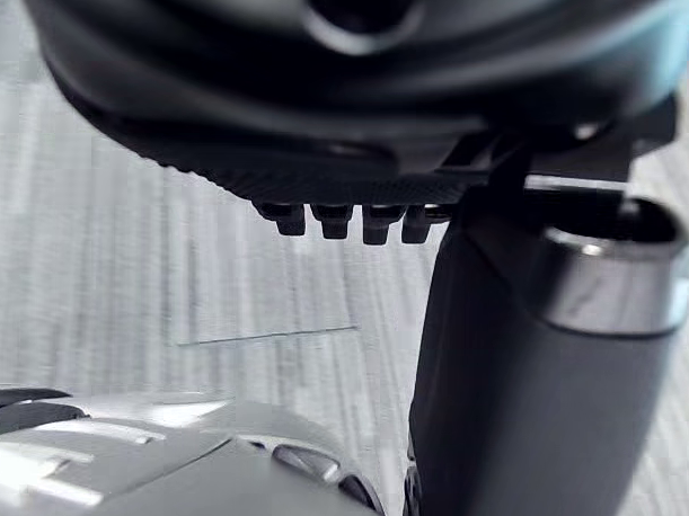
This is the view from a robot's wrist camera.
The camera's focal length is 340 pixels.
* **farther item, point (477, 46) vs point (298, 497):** point (298, 497)
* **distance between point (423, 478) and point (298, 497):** 11.1 cm
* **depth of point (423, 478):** 6.3 cm
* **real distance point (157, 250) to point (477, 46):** 72.4 cm
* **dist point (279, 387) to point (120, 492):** 55.1 cm
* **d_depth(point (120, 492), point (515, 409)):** 5.2 cm
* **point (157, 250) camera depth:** 66.0 cm
